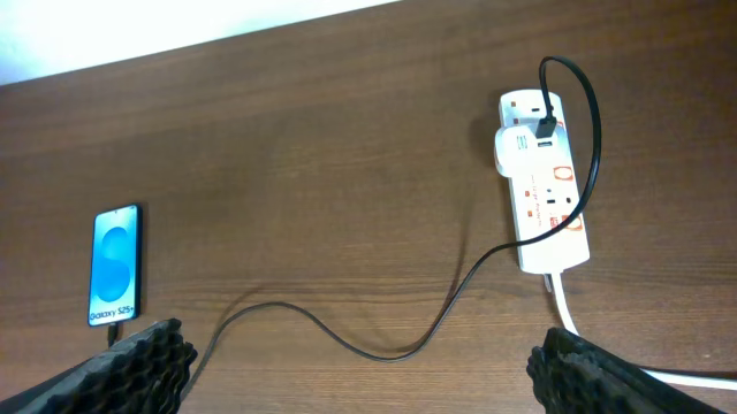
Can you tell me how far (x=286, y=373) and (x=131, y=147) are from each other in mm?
413

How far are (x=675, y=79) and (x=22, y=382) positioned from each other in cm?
89.6

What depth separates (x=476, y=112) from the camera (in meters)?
0.467

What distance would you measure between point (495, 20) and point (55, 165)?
2.300 feet

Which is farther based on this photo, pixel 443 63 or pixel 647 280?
pixel 443 63

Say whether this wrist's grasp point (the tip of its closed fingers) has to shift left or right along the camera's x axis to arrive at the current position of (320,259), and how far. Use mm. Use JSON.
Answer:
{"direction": "left", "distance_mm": 54}

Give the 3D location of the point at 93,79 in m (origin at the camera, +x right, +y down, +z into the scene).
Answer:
(-0.462, -0.214, 0.630)

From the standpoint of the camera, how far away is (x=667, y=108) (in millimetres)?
420

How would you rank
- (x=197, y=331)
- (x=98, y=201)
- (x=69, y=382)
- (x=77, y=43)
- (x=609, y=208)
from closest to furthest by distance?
(x=69, y=382) → (x=609, y=208) → (x=197, y=331) → (x=98, y=201) → (x=77, y=43)

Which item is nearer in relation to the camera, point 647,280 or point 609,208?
point 647,280

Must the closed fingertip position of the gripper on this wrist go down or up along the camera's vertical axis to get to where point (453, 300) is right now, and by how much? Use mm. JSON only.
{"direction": "down", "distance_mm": 68}

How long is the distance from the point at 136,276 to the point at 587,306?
542 millimetres

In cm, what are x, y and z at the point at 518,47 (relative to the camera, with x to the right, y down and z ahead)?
(19.9, -20.5, 48.2)

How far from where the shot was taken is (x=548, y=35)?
478 mm

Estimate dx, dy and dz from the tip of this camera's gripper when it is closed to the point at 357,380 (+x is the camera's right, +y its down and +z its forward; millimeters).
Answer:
(-8, 155, 310)

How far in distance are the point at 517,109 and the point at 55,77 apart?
76.2 centimetres

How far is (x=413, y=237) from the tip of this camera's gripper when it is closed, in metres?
0.347

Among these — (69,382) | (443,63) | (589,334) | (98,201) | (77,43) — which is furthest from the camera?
(77,43)

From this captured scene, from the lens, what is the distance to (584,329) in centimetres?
37.3

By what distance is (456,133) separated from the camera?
1.522 ft

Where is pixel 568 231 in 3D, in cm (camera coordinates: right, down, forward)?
(20.8, 2.7, 38.1)

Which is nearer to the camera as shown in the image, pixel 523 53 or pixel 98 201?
pixel 523 53

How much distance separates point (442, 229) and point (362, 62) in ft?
0.866

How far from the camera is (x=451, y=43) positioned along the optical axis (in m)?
0.504

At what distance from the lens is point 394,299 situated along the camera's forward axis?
421mm

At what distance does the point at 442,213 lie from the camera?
1.440ft

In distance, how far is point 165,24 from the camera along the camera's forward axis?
0.561 metres
